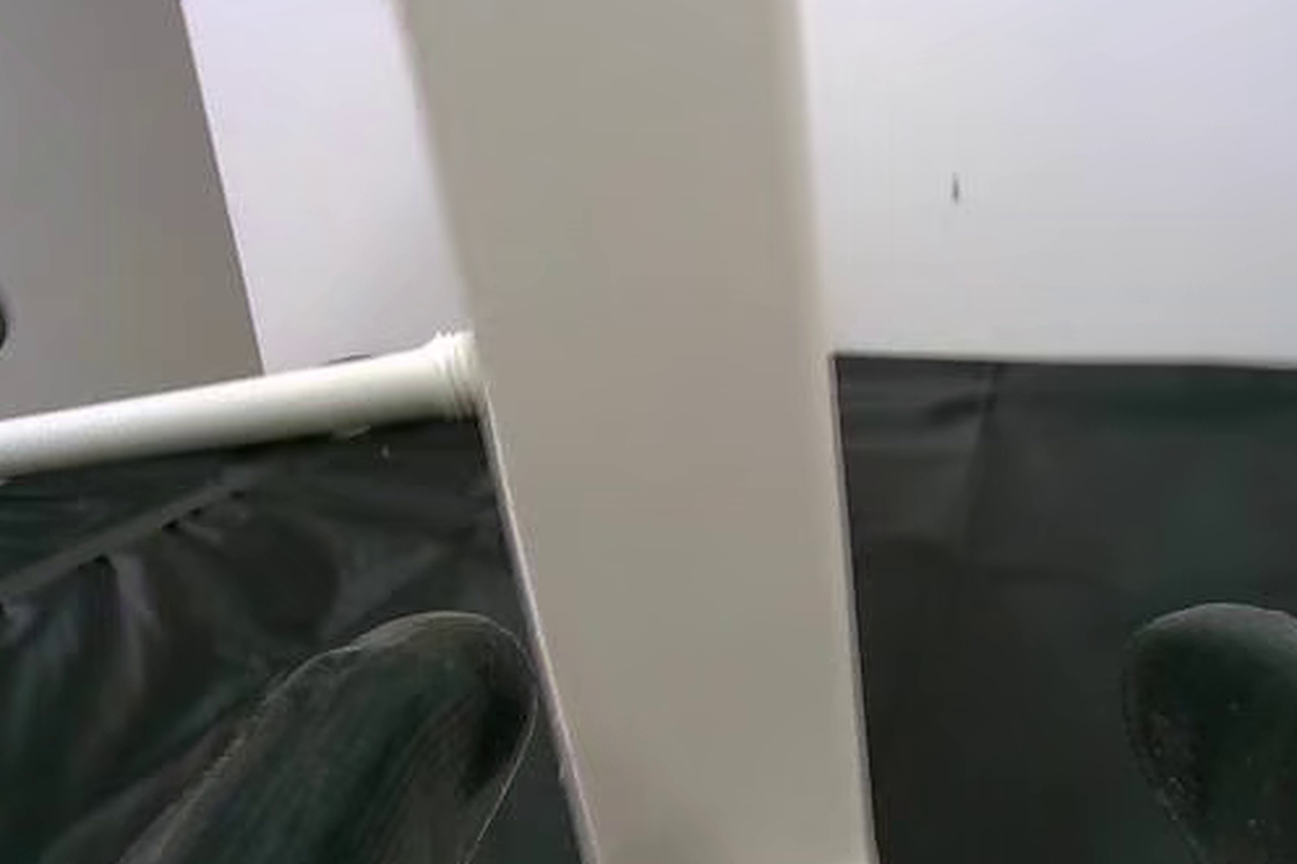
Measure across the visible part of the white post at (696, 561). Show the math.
True size: about 3.7 cm
Opposite edges: (529, 583), (844, 542)
Size in pixels = sqrt((844 - 529)^2 + (583 - 542)^2) = 318 px
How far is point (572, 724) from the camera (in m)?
0.125
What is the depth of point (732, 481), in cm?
11.7
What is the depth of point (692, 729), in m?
0.129
